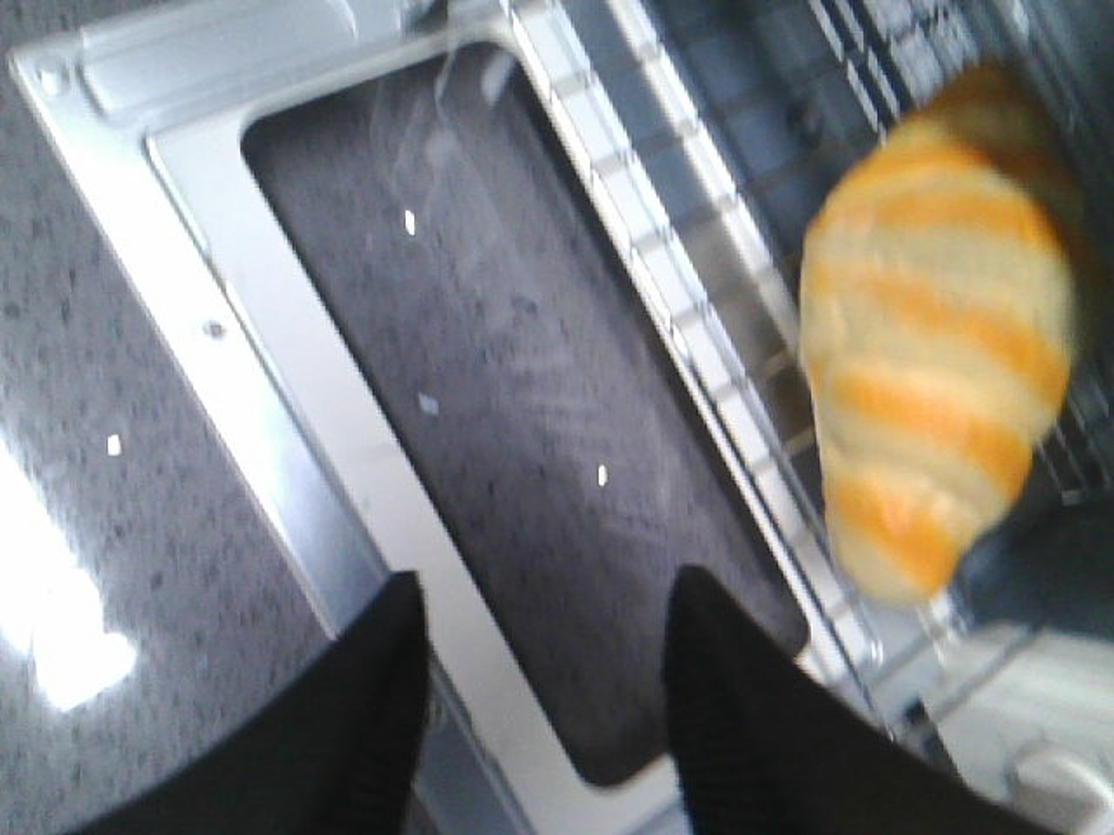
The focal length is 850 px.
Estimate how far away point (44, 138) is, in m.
0.239
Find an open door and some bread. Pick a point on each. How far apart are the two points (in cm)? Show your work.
Open door: pixel (505, 381), depth ≈ 28.0 cm
Bread: pixel (933, 348), depth ≈ 20.4 cm
Offset across the image ≈ 10.7 cm
Depth offset = 28.0 - 20.4 = 7.6 cm
Distance = √(offset across the image² + depth offset²) = √(10.7² + 7.6²) = 13.1 cm
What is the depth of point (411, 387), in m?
0.269
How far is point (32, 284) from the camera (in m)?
0.233
